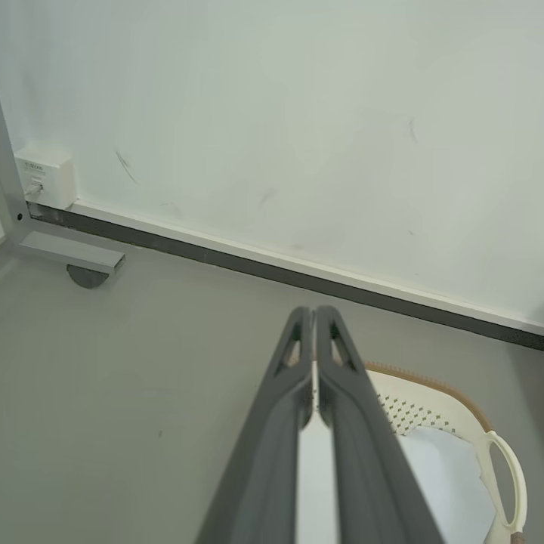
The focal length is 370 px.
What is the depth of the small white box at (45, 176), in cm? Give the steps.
Actual size ≈ 11.4 cm
Edges: (41, 144), (50, 207)
Apparent size = √((50 − 41)² + (207 − 144)²) = 64 px
Depth = focal length × actual size ÷ apparent size = 370 × 11.4 ÷ 64 = 65.9 cm
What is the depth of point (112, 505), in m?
0.439
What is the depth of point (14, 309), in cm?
60.0
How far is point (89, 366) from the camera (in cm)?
56.1
